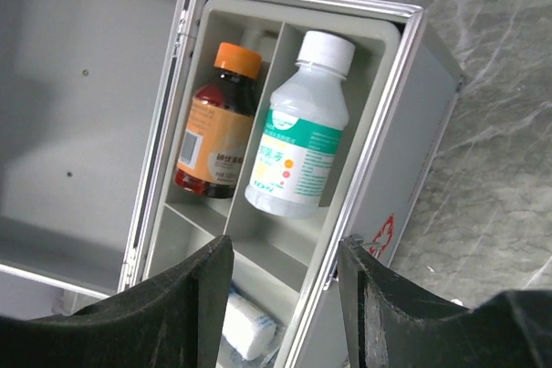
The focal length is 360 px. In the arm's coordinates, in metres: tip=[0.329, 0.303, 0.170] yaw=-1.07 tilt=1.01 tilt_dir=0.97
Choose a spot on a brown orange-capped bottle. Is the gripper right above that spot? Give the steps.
Brown orange-capped bottle: at (223, 104)
Going straight down, the gripper lands at: (366, 226)
Error right in the picture: about -0.083 m
Error up in the picture: about 0.075 m
Picture right, in the arm's axes = (cos(yaw), sin(yaw)) = (cos(-1.07), sin(-1.07)) = (0.480, -0.877)
Picture up, in the arm's axes = (-sin(yaw), cos(yaw)) = (0.877, 0.480)
Move = error right * picture right + error up * picture up = -0.083 * (0.480, -0.877) + 0.075 * (0.877, 0.480) = (0.026, 0.109) m
New position = tip + move = (0.329, 0.303) + (0.026, 0.109) = (0.355, 0.412) m
Length of the move = sqrt(0.026^2 + 0.109^2) = 0.112 m
Lined up (within 0.02 m)? 0.112 >= 0.02, so no
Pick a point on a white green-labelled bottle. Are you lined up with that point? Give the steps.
White green-labelled bottle: at (307, 120)
Going straight down, the gripper lands at: (366, 226)
Error right in the picture: about -0.018 m
Error up in the picture: about 0.058 m
Picture right, in the arm's axes = (cos(yaw), sin(yaw)) = (cos(-1.07), sin(-1.07)) = (0.480, -0.877)
Picture up, in the arm's axes = (-sin(yaw), cos(yaw)) = (0.877, 0.480)
Move = error right * picture right + error up * picture up = -0.018 * (0.480, -0.877) + 0.058 * (0.877, 0.480) = (0.042, 0.044) m
New position = tip + move = (0.329, 0.303) + (0.042, 0.044) = (0.371, 0.347) m
Length of the move = sqrt(0.042^2 + 0.044^2) = 0.061 m
Lined up (within 0.02 m)? 0.061 >= 0.02, so no
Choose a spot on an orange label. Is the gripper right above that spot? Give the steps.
Orange label: at (215, 138)
Going straight down, the gripper lands at: (366, 226)
Error right in the picture: about -0.090 m
Error up in the picture: about 0.055 m
Picture right, in the arm's axes = (cos(yaw), sin(yaw)) = (cos(-1.07), sin(-1.07)) = (0.480, -0.877)
Picture up, in the arm's axes = (-sin(yaw), cos(yaw)) = (0.877, 0.480)
Move = error right * picture right + error up * picture up = -0.090 * (0.480, -0.877) + 0.055 * (0.877, 0.480) = (0.005, 0.105) m
New position = tip + move = (0.329, 0.303) + (0.005, 0.105) = (0.334, 0.408) m
Length of the move = sqrt(0.005^2 + 0.105^2) = 0.105 m
Lined up (within 0.02 m)? 0.105 >= 0.02, so no
